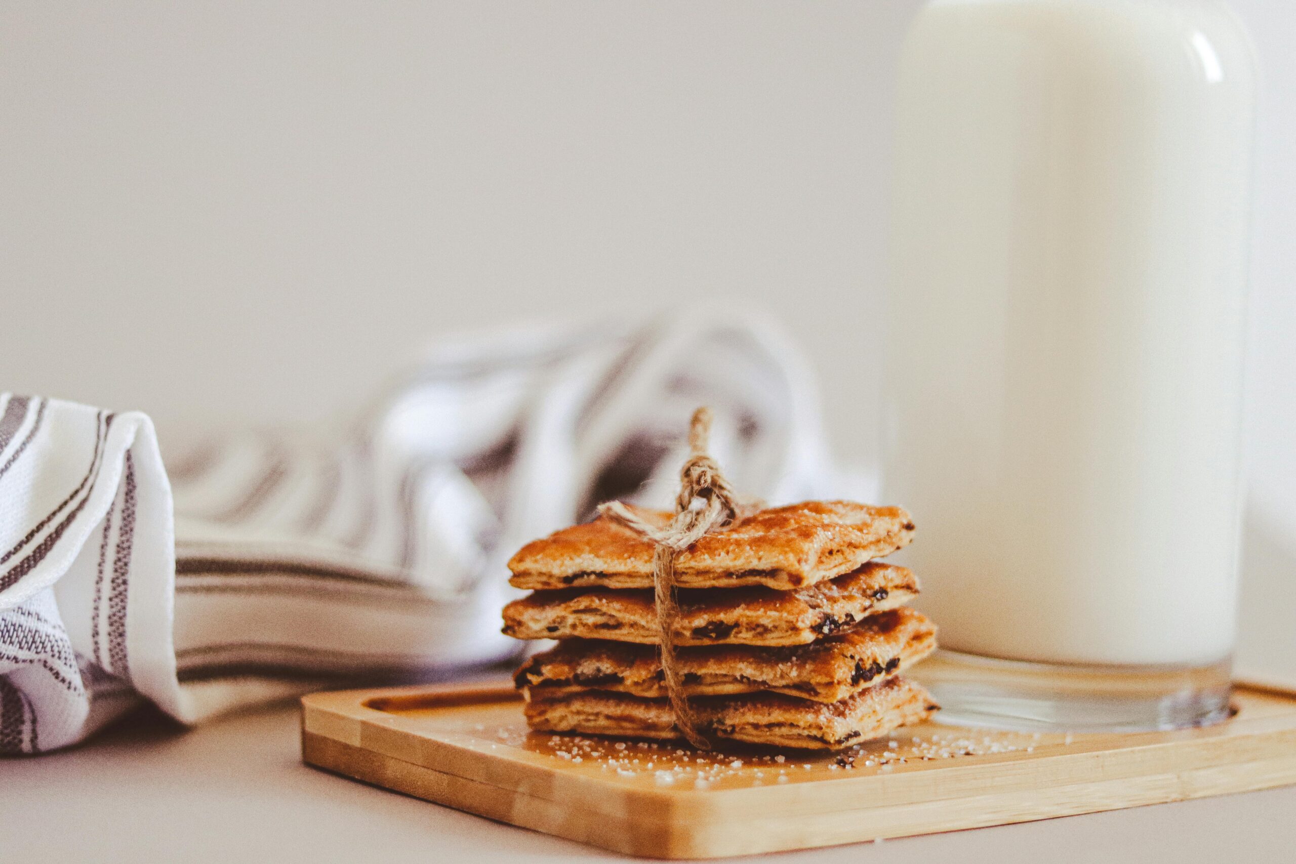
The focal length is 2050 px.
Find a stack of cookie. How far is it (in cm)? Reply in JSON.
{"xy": [734, 630], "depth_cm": 42.8}
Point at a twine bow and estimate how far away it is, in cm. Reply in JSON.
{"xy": [677, 536], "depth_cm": 43.6}
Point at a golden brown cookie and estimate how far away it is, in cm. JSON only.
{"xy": [743, 663], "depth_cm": 43.2}
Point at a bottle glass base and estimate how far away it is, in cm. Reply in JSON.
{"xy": [1073, 693], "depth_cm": 47.3}
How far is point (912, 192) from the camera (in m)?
0.499
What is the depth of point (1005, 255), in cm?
47.6
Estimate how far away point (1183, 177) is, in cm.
47.4
